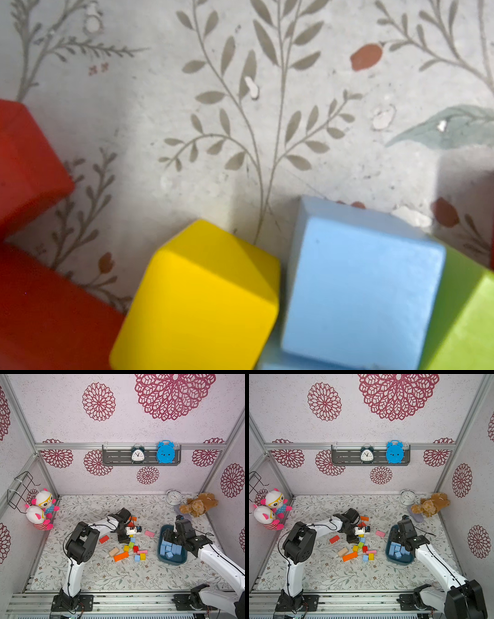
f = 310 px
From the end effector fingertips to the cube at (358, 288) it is four centimetres.
